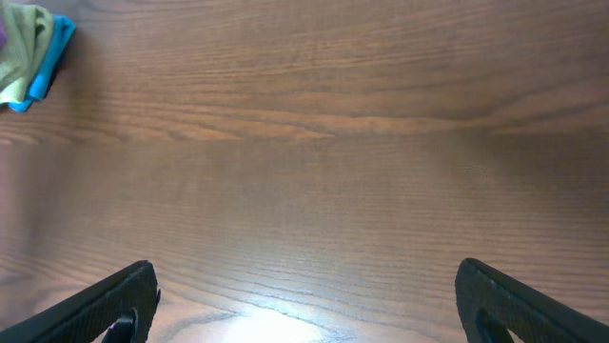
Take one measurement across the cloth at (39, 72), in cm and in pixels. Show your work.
Actual span: about 16.2 cm
Edges: (21, 111), (67, 18)
Apparent span = sqrt((67 - 21)^2 + (111 - 18)^2) = 104 px
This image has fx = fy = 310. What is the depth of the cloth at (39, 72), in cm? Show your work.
Distance = focal length * actual span / apparent span = 310 * 16.2 / 104 = 48.3 cm
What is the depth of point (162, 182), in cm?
36.8
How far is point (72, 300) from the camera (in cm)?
7.0
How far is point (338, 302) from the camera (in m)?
0.274
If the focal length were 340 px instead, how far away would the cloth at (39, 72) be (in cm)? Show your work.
Distance = focal length * actual span / apparent span = 340 * 16.2 / 104 = 53.0 cm
